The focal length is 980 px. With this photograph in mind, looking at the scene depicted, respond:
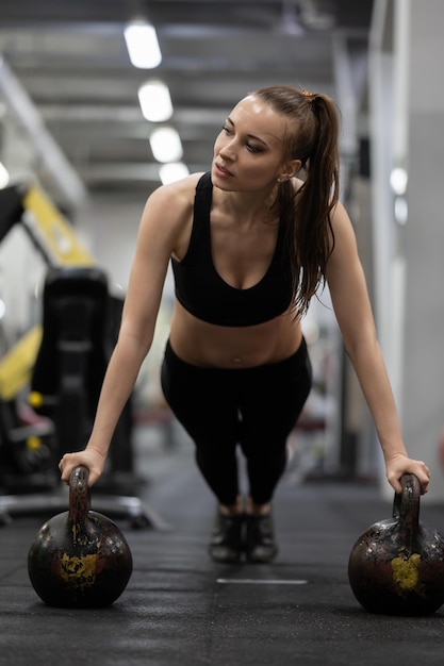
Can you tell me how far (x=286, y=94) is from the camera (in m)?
1.98

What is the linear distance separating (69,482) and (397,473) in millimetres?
608

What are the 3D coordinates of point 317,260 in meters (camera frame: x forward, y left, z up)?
(2.05, -0.20, 0.15)

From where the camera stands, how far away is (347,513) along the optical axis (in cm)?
464

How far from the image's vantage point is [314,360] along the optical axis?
42.5ft

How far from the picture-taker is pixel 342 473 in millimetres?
7316

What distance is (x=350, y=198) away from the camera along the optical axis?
652 centimetres

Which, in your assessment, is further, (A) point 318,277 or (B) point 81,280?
(B) point 81,280

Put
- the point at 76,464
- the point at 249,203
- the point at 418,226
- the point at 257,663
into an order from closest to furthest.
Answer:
1. the point at 257,663
2. the point at 76,464
3. the point at 249,203
4. the point at 418,226

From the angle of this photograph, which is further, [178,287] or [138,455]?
[138,455]

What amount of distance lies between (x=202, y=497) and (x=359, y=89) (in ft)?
13.7

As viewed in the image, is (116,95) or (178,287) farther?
(116,95)

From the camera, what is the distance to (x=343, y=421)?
759 cm

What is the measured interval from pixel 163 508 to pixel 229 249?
9.85 ft

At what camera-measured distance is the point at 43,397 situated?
410cm

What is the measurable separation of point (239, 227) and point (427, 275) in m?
3.20

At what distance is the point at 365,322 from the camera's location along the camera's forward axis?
2059mm

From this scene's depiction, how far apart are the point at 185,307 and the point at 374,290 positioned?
4581mm

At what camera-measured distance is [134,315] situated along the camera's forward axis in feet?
6.59

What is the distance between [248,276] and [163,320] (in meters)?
13.6

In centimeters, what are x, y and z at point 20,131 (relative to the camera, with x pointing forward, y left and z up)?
(1210, 248, 249)

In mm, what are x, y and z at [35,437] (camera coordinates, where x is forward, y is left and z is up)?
(5566, 1056, -594)

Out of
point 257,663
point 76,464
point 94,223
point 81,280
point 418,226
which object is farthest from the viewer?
point 94,223
